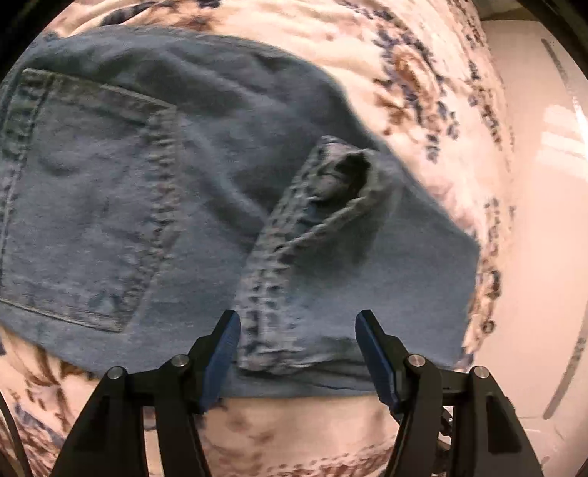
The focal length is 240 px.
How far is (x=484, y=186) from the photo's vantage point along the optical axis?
30.1 centimetres

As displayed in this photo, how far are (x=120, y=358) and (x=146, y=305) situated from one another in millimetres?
42

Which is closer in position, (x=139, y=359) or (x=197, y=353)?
(x=197, y=353)

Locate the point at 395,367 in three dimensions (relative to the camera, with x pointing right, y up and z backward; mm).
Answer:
(35, -44, -68)

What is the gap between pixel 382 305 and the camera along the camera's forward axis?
184mm

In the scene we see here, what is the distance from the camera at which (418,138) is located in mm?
207

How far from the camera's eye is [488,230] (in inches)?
12.47

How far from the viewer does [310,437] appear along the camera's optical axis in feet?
0.604

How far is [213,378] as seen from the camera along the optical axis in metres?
0.071

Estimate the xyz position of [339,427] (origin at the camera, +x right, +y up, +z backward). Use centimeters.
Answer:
(5.1, -21.1, -20.1)

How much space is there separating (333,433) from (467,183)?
369 millimetres

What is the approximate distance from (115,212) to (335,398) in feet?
0.778

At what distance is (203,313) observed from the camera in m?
0.126

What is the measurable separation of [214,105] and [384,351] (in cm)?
14.6

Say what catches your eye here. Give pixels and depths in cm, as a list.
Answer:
- floral blanket [422,86]: 21.1 cm
- leg hem [325,206]: 13.7 cm

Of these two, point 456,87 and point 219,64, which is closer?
point 219,64

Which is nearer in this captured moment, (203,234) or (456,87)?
(203,234)

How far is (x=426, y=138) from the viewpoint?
21.4cm
